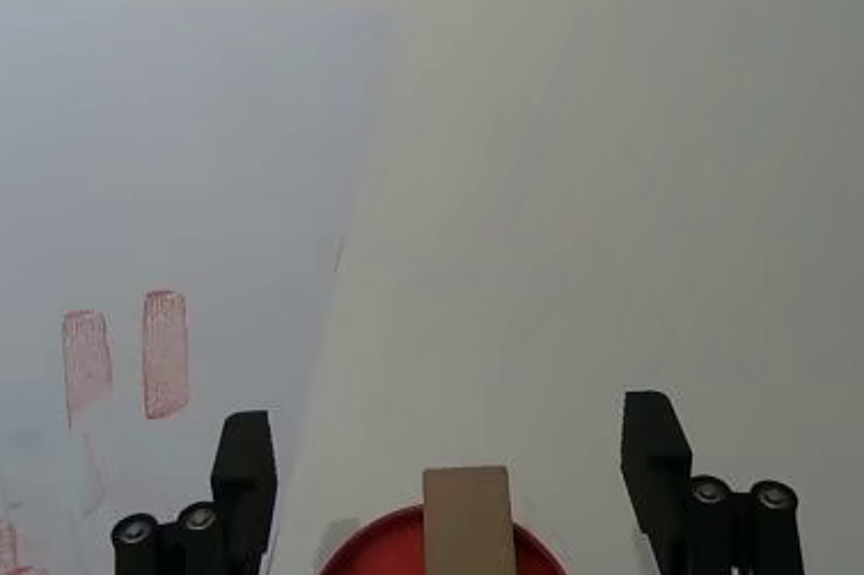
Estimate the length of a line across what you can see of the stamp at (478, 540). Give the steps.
Physical size ≈ 2.0 cm
Endpoints: (424, 543), (511, 539)
Size in pixels = sqrt((511 - 424)^2 + (543 - 539)^2) = 87 px
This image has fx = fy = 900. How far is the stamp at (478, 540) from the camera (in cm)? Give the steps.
Distance from the camera = focal length * physical size / size in pixels = 900 * 2.0 / 87 = 20.7 cm
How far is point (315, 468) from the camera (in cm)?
27.1
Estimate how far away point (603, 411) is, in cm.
28.0
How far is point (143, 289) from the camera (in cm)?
30.2
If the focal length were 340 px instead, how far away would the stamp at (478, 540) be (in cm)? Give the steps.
Distance from the camera = focal length * physical size / size in pixels = 340 * 2.0 / 87 = 7.8 cm
